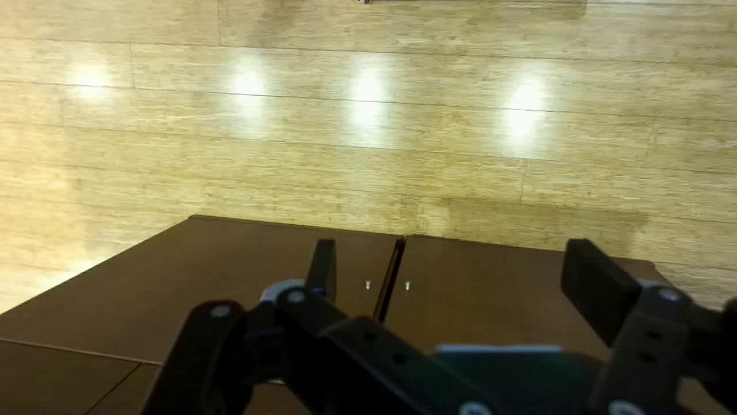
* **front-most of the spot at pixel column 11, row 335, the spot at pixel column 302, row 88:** The spot at pixel column 11, row 335.
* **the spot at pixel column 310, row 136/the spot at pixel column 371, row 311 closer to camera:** The spot at pixel column 371, row 311.
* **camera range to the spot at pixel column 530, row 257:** 47.0 in.
